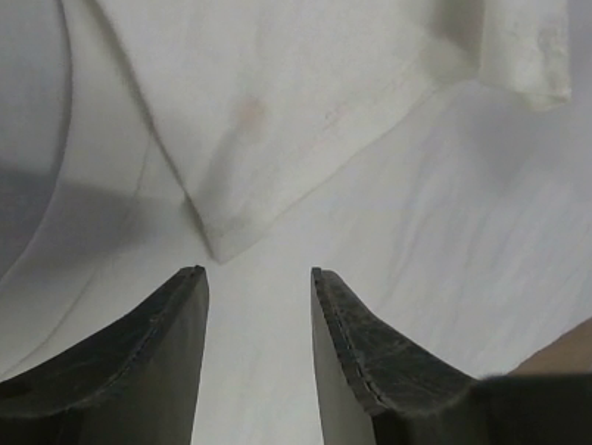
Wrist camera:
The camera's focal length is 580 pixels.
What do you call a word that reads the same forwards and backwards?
A palindrome

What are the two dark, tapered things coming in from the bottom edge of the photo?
They are the fingers of a gripper.

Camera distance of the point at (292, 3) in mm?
~151 mm.

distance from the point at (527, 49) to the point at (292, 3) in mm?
~74 mm.

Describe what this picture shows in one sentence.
Two dark gripper fingers point toward a cream-white piece of fabric with a pointed corner, lying on a pale, wrinkled surface.

